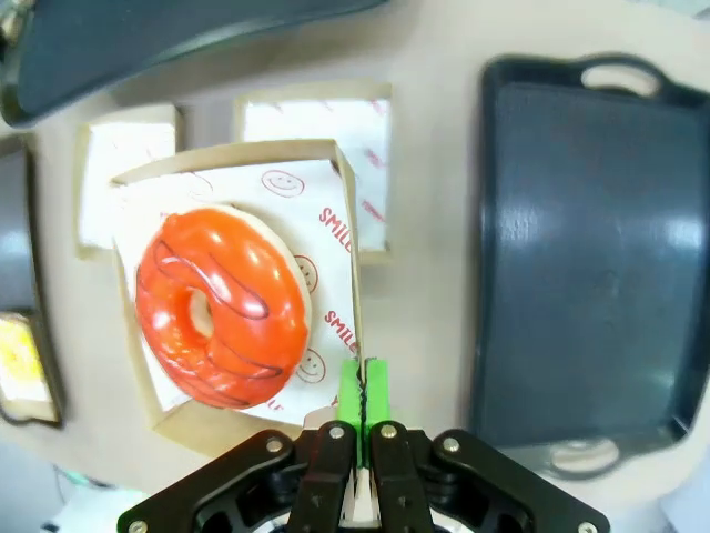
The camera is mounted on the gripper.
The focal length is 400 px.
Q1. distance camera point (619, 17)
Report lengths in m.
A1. 0.276 m

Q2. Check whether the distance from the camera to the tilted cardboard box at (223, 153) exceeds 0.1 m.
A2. yes

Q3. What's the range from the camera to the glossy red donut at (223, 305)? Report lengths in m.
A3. 0.145 m

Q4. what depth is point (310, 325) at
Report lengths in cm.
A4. 15.1 cm

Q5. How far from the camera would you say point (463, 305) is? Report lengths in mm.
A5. 348 mm

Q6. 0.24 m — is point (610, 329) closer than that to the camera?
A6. no

